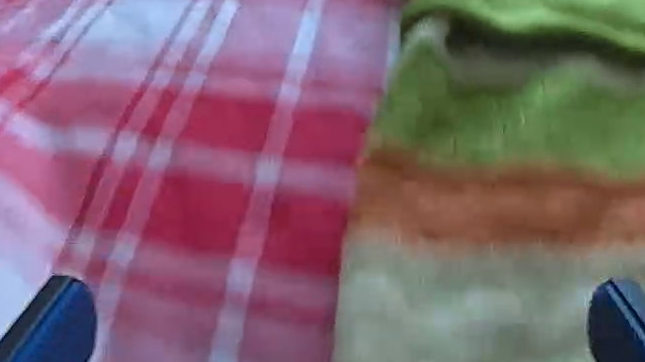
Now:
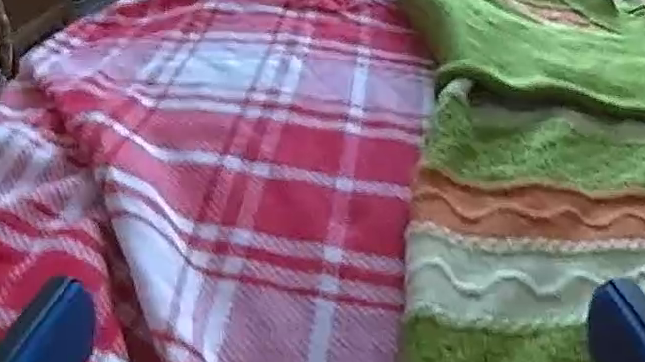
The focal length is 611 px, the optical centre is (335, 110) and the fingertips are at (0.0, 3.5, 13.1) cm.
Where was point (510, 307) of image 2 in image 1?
[488, 352]
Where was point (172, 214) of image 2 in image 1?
[40, 223]
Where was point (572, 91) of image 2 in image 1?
[584, 31]
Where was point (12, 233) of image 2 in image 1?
out of view
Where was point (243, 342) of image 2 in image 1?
out of view
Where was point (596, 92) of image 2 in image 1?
[618, 31]
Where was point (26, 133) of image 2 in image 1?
out of view
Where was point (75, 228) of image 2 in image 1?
out of view
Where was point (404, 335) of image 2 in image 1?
out of view
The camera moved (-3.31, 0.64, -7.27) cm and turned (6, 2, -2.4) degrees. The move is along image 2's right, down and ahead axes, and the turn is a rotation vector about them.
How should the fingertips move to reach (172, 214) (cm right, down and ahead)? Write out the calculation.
In image 1: (40, 223)
Lens distortion: too large to triangulate
Depth ≈ 23.4 cm
Right of the camera ≈ -6.5 cm
Down from the camera ≈ 4.2 cm
From the fingertips = (right, down, depth) - fingertips = (-6.5, 4.2, 23.4) - (0.0, 3.5, 13.1) = (-6.5, 0.7, 10.3) cm
Between the fingers? no
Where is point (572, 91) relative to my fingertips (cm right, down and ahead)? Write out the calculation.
In image 1: (584, 31)
Lens distortion: too large to triangulate
Depth ≈ 30.7 cm
Right of the camera ≈ 12.6 cm
Down from the camera ≈ -1.0 cm
From the fingertips = (right, down, depth) - fingertips = (12.6, -1.0, 30.7) - (0.0, 3.5, 13.1) = (12.6, -4.5, 17.6) cm
Between the fingers? no
